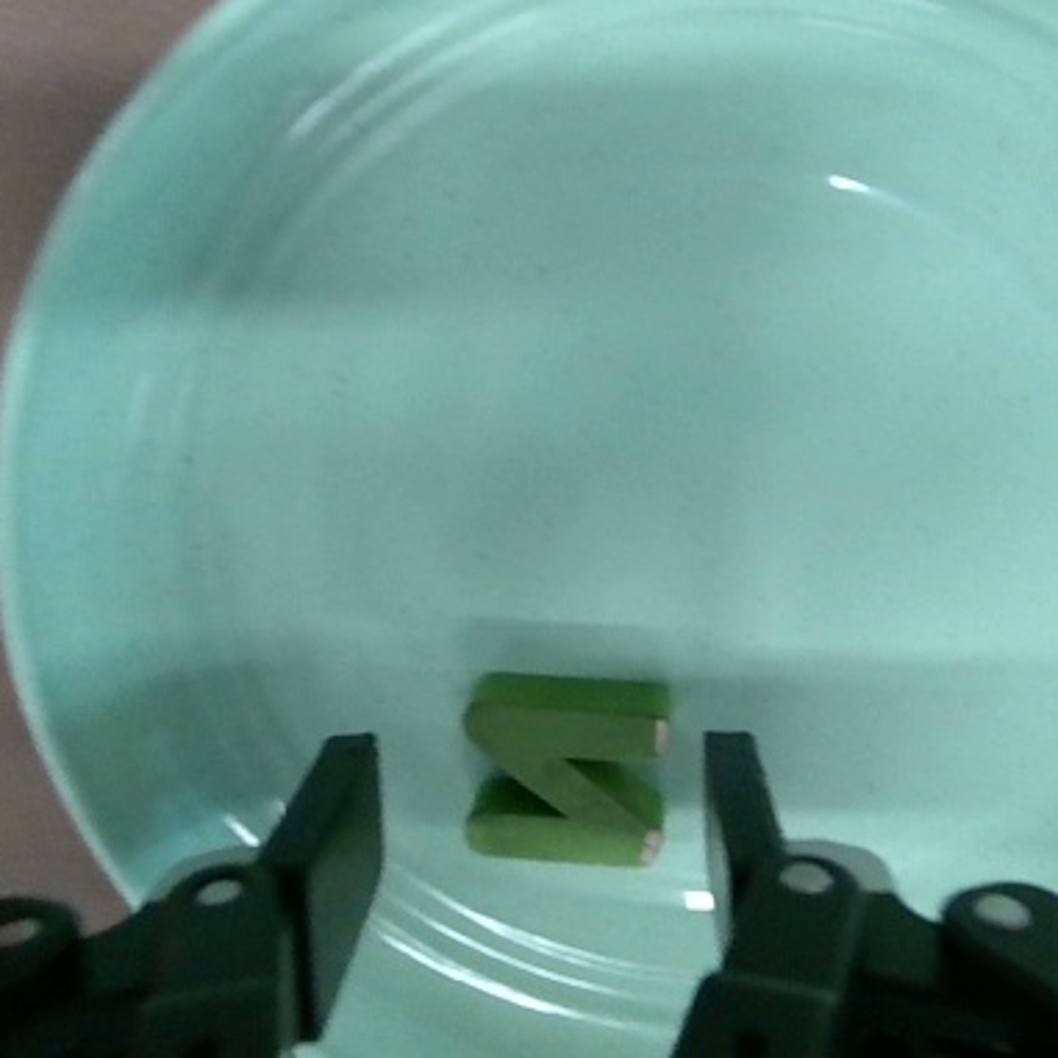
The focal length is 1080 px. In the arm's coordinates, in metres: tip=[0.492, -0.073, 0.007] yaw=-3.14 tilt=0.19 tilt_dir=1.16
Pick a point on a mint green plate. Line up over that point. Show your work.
Mint green plate: at (815, 265)
Going straight down, the gripper lands at: (539, 781)
Offset right in the picture ≈ 0.039 m
Offset up in the picture ≈ 0.079 m
Picture right, in the arm's axes = (cos(yaw), sin(yaw)) = (cos(-3.14), sin(-3.14)) = (-1.000, -0.002)
Picture up, in the arm's axes = (-sin(yaw), cos(yaw)) = (0.002, -1.000)
Move = offset right × picture right + offset up × picture up = 0.039 × (-1.000, -0.002) + 0.079 × (0.002, -1.000) = (-0.039, -0.079) m
Target = tip + move = (0.492, -0.073) + (-0.039, -0.079) = (0.453, -0.152) m
Distance to move = √((-0.039)² + (-0.079)²) = 0.088 m
Lined up already (within 0.02 m)? 0.088 ≥ 0.02, so no
